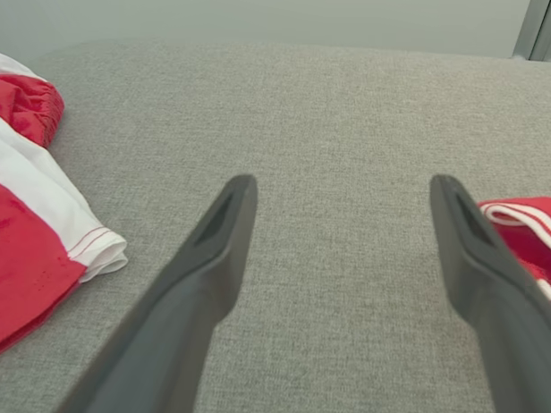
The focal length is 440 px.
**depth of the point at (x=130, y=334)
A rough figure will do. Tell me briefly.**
About 7 centimetres.

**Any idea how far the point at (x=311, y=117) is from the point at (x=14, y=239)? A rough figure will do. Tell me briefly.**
Approximately 19 centimetres.

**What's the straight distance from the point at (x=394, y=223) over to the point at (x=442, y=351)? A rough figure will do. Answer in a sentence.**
I get 7 centimetres.

